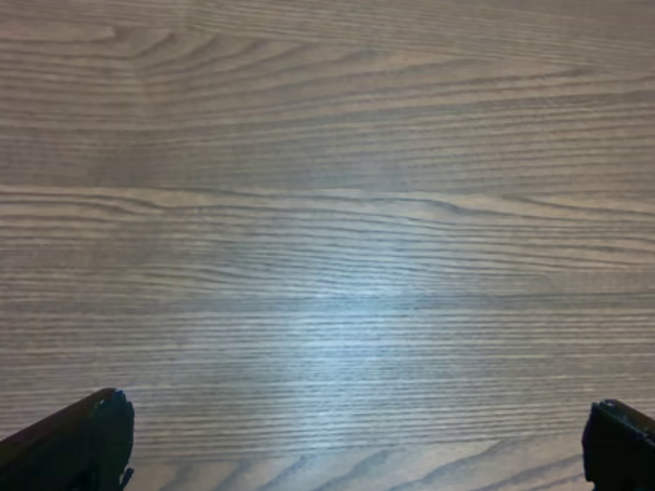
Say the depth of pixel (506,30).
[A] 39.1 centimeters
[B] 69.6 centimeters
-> [A] 39.1 centimeters
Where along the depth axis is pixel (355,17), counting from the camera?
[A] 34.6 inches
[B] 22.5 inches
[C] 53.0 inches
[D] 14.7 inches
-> [D] 14.7 inches
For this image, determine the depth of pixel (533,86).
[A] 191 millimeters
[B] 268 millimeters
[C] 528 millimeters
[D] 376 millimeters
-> [D] 376 millimeters
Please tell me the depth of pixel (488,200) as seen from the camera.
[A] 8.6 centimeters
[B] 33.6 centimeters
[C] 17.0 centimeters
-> [B] 33.6 centimeters
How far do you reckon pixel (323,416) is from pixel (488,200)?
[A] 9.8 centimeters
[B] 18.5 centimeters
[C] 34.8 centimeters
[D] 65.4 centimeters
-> [B] 18.5 centimeters
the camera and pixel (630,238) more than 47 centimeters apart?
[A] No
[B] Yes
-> [A] No
